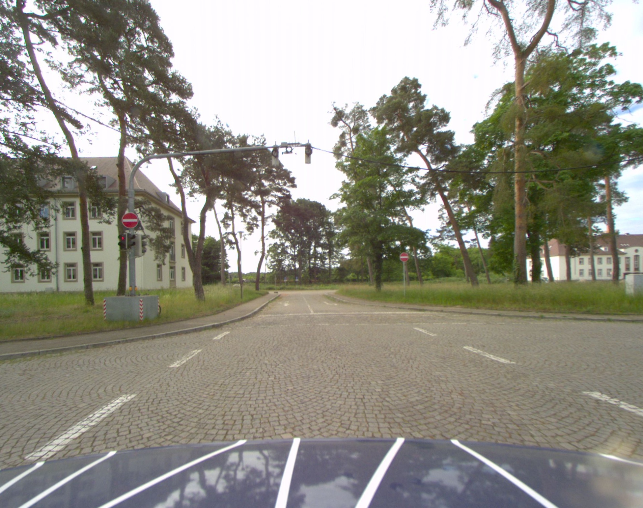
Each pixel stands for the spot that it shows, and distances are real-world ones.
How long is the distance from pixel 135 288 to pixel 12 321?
22.9 metres

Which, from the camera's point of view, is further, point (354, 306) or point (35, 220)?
point (354, 306)

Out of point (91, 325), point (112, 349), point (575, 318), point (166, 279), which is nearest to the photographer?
point (112, 349)

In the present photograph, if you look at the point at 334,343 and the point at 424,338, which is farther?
the point at 424,338

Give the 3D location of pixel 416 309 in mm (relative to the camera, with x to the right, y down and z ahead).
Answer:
(5296, 3193, 17663)

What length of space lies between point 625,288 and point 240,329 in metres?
16.3

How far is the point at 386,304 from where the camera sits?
21.3 metres

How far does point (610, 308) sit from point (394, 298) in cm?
1052

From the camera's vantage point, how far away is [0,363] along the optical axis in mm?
6117

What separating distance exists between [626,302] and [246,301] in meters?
20.8

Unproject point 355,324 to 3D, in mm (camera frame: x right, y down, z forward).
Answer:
(1267, 2775, 11929)

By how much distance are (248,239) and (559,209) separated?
36.0 meters

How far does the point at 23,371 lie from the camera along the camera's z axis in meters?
5.63

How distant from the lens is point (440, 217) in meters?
63.5

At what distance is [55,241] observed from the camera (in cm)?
3254

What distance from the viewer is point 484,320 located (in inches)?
537

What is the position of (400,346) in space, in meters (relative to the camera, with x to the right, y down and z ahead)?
(1.99, 2.37, 7.82)

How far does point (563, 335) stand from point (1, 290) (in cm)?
4856

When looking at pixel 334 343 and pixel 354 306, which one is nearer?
pixel 334 343

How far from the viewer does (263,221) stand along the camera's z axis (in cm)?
4014

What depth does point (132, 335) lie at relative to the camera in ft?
31.0

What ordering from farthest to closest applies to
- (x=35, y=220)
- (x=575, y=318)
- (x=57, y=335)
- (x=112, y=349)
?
(x=575, y=318) > (x=35, y=220) > (x=57, y=335) > (x=112, y=349)

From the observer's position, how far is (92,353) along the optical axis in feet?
24.3
